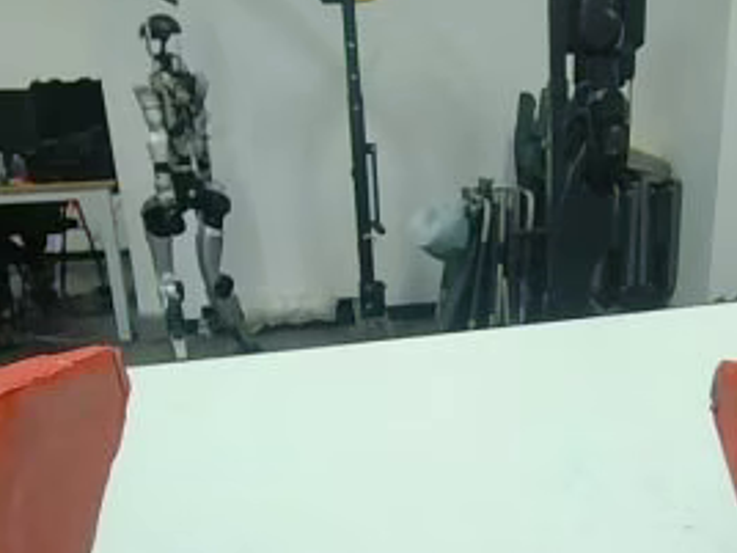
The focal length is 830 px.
depth to the spot at pixel (589,221) ... 2.46 m
depth to the spot at pixel (295,370) ... 0.62 m
depth to the spot at pixel (397,28) ... 3.47 m
depth to the spot at pixel (67,306) ... 3.78 m
depth to the spot at pixel (658,103) ... 3.50 m
depth to the spot at pixel (218,312) ... 3.27 m
the spot at pixel (309,518) observed depth ... 0.38 m
